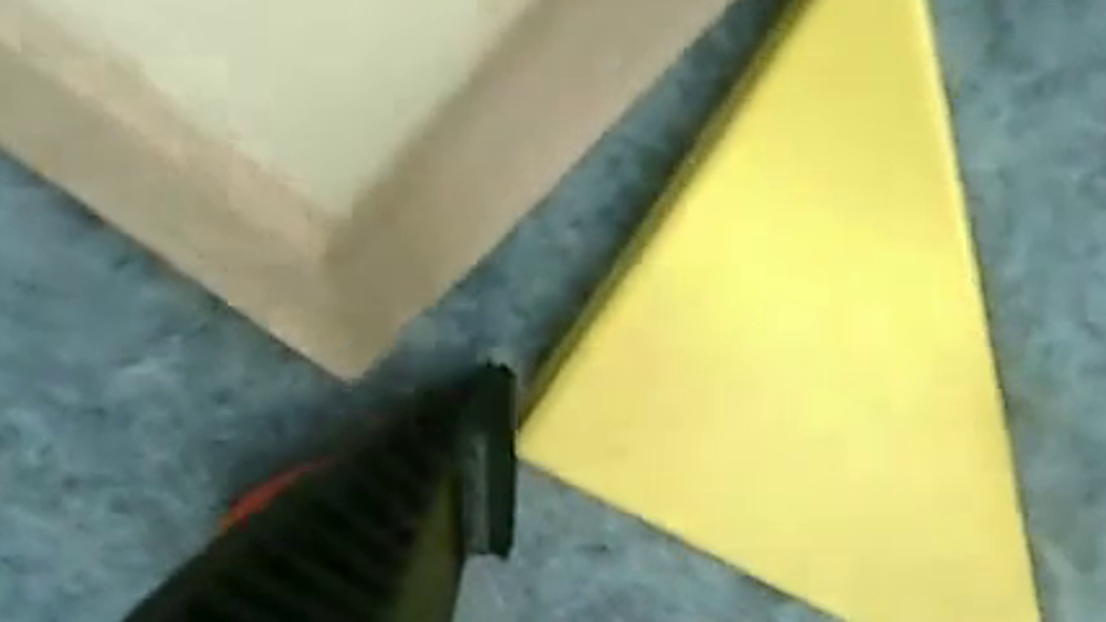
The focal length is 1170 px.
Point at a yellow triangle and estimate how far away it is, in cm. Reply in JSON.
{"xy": [775, 390], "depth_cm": 11.8}
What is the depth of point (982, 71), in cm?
10.4
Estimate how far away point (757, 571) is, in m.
0.13
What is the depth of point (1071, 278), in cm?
11.4
